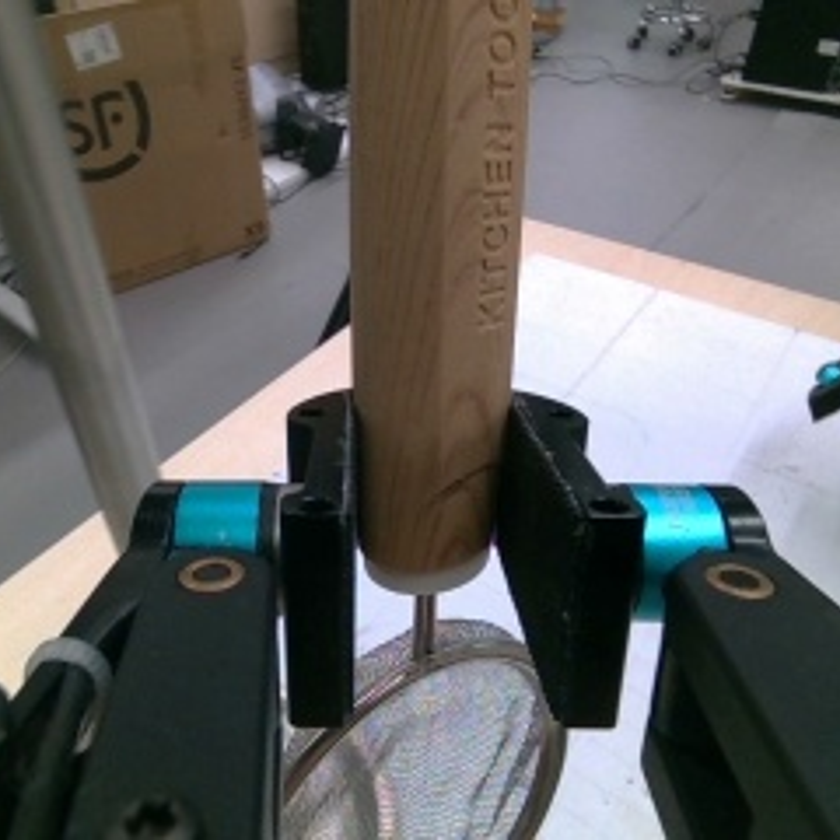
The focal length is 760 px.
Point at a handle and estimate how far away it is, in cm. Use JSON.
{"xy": [435, 260], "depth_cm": 8.7}
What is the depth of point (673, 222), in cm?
225.3
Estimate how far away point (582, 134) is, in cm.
280.9
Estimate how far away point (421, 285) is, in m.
0.09
